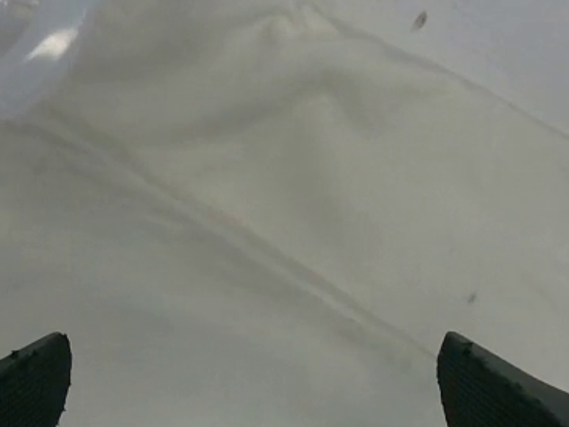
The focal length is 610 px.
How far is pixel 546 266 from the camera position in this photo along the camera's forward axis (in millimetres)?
274

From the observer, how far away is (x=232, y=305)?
0.861ft

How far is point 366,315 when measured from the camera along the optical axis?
0.267 metres

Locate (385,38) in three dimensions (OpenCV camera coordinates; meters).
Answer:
(0.042, -0.073, 0.265)

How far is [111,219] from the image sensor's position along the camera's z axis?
25.7cm

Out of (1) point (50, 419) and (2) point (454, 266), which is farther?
(2) point (454, 266)

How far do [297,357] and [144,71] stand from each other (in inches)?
5.40

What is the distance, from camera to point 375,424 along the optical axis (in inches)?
10.60

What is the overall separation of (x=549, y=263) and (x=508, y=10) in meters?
0.112

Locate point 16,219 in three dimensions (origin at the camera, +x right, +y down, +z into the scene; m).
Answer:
(-0.112, 0.003, 0.253)

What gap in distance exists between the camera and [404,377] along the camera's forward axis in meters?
0.270

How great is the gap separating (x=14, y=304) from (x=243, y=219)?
0.103m

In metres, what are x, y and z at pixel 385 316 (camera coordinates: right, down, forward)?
(0.045, 0.046, 0.268)

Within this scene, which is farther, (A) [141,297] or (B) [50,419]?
(A) [141,297]

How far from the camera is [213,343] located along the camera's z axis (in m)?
0.262

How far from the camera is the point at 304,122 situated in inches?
10.32

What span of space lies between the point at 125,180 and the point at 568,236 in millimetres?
196

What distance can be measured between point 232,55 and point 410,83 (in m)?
0.076

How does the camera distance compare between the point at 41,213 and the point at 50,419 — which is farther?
the point at 41,213

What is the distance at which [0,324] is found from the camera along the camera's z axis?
0.833 ft

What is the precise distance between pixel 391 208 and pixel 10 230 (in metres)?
0.162
